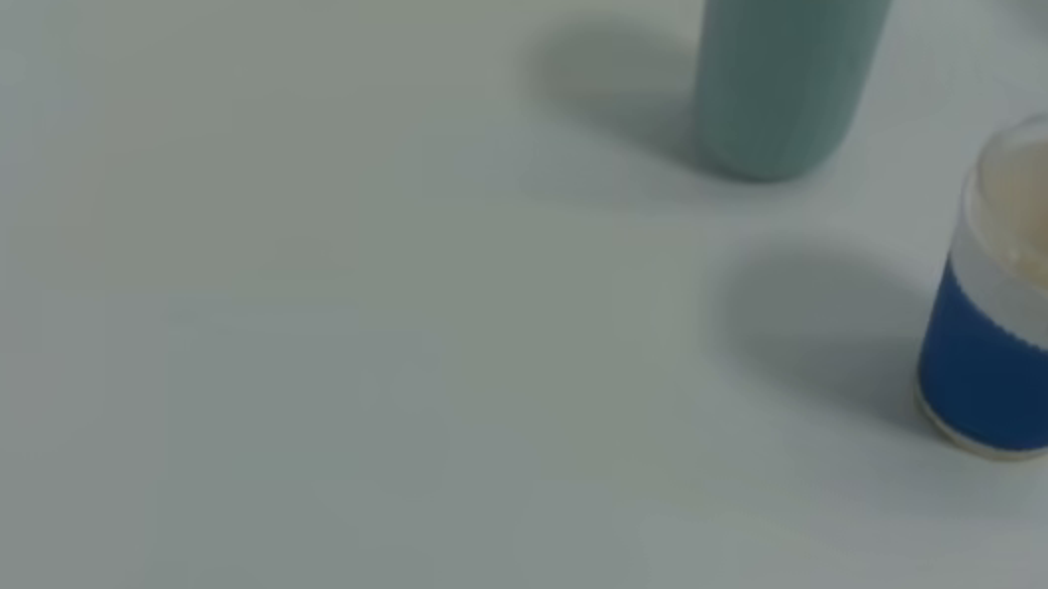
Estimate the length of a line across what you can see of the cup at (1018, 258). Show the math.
Physical size: about 10.0 cm
Edge pixels: (1018, 125), (1018, 455)
Size in the image = 455 - 125 = 330 px
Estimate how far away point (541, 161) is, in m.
0.468
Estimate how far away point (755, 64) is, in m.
0.410
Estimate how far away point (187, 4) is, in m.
0.530
